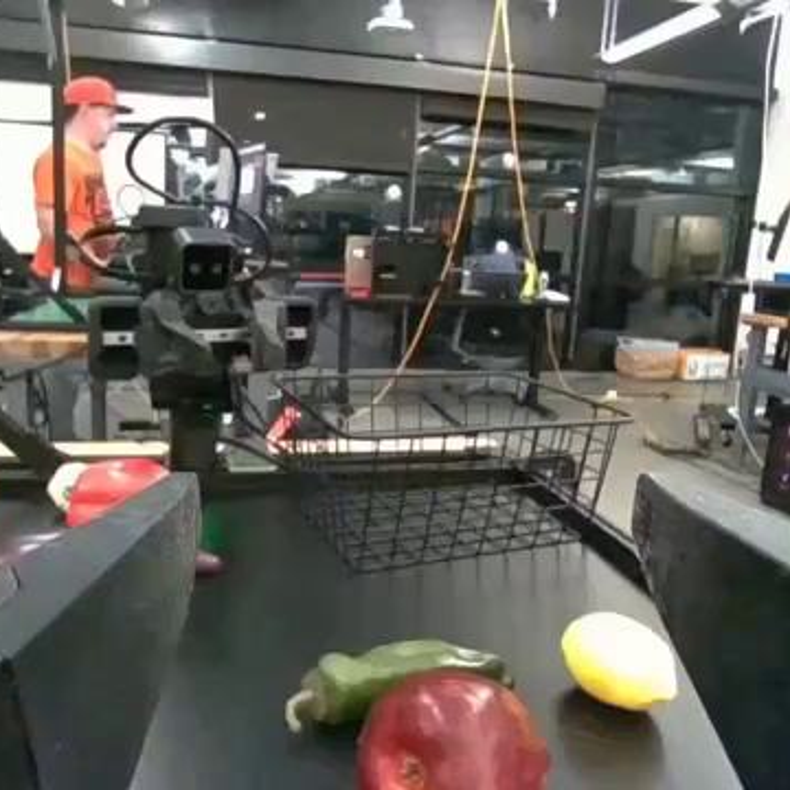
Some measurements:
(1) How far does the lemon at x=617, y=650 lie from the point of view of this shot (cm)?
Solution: 41.1
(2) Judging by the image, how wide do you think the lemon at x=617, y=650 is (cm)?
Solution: 6.7
